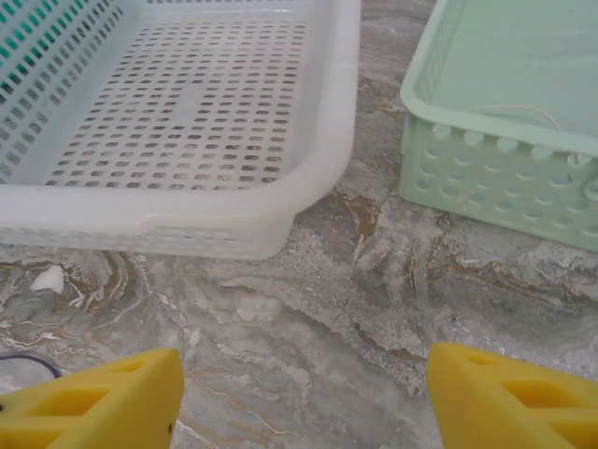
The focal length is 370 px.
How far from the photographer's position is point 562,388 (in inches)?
2.67

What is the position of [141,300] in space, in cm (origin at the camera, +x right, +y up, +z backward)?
(-9.3, -4.4, -21.2)

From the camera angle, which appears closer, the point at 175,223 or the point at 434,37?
the point at 175,223

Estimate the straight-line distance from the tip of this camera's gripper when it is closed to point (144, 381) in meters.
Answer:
0.038

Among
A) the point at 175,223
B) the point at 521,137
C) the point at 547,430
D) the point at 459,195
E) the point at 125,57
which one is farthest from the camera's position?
the point at 125,57

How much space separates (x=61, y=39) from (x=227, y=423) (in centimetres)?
31.9

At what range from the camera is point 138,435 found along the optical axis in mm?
72

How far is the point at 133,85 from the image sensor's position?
31.6 cm

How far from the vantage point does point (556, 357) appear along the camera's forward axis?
0.179m

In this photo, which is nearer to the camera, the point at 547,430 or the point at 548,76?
the point at 547,430

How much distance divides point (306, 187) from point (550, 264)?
17.1 centimetres

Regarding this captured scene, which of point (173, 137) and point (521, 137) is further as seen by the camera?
point (173, 137)

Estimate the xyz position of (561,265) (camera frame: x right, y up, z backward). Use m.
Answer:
(0.148, -0.023, -0.205)

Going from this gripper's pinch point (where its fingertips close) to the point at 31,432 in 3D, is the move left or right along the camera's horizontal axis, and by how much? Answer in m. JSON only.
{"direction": "left", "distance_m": 0.044}

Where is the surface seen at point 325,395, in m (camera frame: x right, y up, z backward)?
(0.012, -0.083, -0.178)

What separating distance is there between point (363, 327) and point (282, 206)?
0.110 meters

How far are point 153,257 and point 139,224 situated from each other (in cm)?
12.3

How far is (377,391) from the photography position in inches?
6.96

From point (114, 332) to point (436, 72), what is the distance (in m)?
0.273

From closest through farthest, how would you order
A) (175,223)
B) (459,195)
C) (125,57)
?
(175,223)
(459,195)
(125,57)

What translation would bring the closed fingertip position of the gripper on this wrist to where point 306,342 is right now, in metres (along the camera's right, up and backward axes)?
(0.002, -0.027, -0.099)

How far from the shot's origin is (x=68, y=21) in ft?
0.995

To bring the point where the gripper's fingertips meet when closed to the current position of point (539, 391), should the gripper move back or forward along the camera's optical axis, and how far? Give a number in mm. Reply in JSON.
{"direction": "back", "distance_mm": 22}

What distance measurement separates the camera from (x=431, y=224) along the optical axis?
0.225 metres

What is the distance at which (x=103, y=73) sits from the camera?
1.069 feet

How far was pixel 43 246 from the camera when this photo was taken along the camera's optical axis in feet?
0.784

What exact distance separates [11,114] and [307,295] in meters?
0.243
